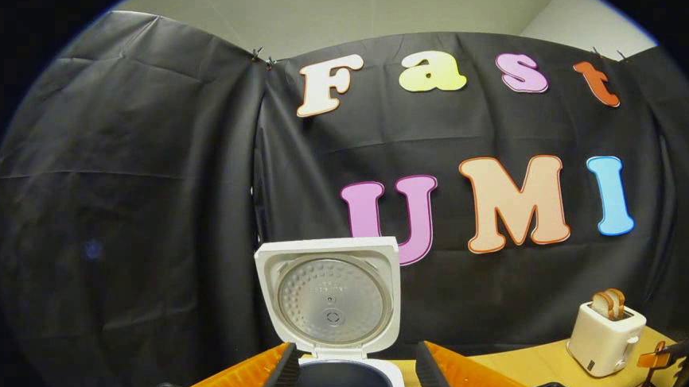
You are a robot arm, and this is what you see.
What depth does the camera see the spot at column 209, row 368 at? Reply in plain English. The depth at the spot at column 209, row 368 is 47.9 cm.
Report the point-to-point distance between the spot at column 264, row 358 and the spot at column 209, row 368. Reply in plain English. The straight-line distance between the spot at column 264, row 358 and the spot at column 209, row 368 is 67.4 cm.
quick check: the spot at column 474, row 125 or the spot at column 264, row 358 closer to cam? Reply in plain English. Looking at the spot at column 474, row 125 and the spot at column 264, row 358, what sits nearer the lens is the spot at column 264, row 358.
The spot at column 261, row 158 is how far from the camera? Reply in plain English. Relative to the camera, the spot at column 261, row 158 sits at a depth of 88.4 cm.
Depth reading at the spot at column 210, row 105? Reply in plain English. The z-distance from the camera to the spot at column 210, row 105 is 71.9 cm.
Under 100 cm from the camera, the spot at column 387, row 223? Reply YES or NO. YES.
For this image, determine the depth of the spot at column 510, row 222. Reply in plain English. The camera is separated from the spot at column 510, row 222 by 58.7 cm.
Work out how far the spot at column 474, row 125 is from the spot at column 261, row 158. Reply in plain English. As the crow flies, the spot at column 474, row 125 to the spot at column 261, row 158 is 71.9 cm.
